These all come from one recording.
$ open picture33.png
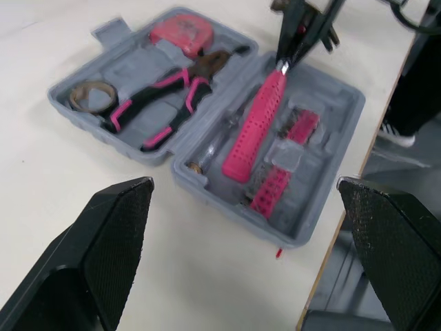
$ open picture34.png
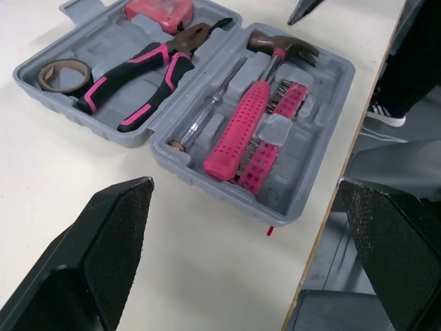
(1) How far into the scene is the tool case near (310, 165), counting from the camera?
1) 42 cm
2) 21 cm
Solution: 2
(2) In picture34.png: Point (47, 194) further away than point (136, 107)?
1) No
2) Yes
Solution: 1
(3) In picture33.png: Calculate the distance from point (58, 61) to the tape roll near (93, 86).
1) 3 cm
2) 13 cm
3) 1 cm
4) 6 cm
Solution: 4
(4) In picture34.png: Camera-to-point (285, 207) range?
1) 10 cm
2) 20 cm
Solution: 2
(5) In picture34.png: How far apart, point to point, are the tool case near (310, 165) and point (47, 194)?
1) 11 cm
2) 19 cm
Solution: 2
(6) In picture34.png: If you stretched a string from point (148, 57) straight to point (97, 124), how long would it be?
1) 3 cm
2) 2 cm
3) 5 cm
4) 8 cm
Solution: 4
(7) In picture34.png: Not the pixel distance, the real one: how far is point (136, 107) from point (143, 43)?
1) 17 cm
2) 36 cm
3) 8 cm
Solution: 3
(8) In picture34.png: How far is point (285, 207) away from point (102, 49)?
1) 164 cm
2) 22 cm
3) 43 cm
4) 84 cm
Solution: 2
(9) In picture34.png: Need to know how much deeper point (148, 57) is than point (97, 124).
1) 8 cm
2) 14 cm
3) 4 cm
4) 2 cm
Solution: 3
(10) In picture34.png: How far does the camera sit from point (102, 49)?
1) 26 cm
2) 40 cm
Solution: 1
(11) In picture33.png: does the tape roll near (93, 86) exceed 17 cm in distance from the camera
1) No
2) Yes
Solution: 2
